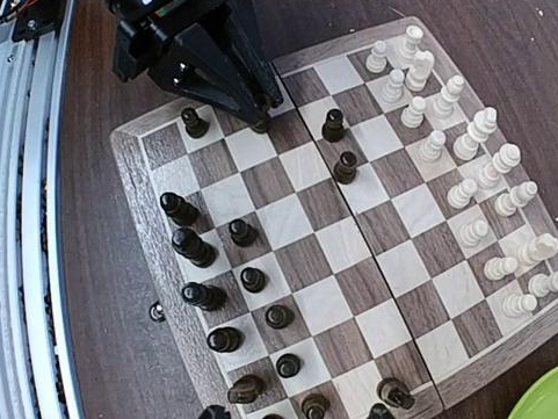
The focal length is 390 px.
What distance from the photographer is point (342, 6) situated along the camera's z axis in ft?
1.150

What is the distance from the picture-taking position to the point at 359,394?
227 mm

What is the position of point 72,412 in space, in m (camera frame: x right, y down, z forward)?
(-0.164, 0.159, 0.254)

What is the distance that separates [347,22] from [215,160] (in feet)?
0.627

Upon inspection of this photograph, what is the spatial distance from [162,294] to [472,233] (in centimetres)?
20.9

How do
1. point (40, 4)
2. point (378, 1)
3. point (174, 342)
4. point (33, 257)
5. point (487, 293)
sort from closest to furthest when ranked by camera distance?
point (487, 293)
point (174, 342)
point (33, 257)
point (378, 1)
point (40, 4)

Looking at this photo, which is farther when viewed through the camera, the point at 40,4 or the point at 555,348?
the point at 40,4

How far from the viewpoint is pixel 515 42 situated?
0.331 meters

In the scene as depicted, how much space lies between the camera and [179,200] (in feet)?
0.785

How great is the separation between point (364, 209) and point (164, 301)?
14.9 cm

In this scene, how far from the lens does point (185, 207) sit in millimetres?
251

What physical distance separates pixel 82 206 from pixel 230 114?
151 mm

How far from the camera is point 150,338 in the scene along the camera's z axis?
27.0 centimetres

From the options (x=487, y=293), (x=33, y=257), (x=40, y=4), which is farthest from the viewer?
(x=40, y=4)

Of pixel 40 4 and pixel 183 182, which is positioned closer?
pixel 183 182

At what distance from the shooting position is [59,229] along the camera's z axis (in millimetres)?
300

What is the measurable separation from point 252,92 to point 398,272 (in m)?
0.154

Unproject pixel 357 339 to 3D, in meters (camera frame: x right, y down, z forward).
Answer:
(0.050, 0.082, 0.238)

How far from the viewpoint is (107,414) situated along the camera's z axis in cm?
25.4

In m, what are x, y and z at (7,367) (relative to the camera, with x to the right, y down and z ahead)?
(-0.233, 0.134, 0.263)

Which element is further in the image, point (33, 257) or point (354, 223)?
point (33, 257)

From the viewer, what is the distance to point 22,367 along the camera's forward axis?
0.871 ft

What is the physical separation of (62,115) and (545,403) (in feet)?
1.604
